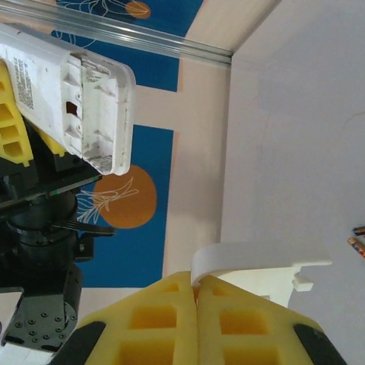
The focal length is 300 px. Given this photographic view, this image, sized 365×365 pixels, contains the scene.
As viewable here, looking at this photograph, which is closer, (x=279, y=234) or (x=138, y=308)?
(x=138, y=308)

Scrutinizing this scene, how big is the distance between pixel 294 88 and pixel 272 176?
16.0 cm

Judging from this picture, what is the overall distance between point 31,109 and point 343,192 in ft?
1.190

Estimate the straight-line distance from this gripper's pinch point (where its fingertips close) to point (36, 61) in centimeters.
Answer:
13.8

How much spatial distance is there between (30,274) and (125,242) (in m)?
0.464

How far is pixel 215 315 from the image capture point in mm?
66

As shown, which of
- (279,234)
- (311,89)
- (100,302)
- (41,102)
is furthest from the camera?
(100,302)

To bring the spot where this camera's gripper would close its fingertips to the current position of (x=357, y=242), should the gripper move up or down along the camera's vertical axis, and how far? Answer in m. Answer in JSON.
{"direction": "down", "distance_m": 0.038}

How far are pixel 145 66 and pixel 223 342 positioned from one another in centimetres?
83.6

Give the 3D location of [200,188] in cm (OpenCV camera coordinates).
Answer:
(5.0, 1.6, 82.2)

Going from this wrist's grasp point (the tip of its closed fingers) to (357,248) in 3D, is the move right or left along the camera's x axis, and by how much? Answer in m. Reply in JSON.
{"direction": "right", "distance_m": 0.200}

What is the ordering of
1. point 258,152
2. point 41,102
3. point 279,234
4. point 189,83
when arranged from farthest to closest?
point 189,83
point 258,152
point 279,234
point 41,102

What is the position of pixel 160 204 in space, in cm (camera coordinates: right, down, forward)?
(-5.6, 5.7, 78.7)

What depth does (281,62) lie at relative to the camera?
55.9cm

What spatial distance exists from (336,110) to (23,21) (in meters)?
0.734

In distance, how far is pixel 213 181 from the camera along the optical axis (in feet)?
2.736

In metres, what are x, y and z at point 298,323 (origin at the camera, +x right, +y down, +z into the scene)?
(0.025, 0.030, 0.062)

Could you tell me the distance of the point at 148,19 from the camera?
2.459 feet

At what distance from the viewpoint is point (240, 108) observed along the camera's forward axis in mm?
719

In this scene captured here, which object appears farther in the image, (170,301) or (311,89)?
(311,89)

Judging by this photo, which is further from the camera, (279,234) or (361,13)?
(279,234)

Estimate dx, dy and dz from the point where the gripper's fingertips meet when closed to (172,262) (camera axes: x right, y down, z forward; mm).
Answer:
(-32, 173, 686)

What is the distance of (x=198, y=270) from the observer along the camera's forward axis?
8.4 cm

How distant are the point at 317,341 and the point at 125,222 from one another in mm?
725

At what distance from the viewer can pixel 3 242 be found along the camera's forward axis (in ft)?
0.892

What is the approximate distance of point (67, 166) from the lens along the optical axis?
0.228m

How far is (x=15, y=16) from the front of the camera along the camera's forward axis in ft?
2.347
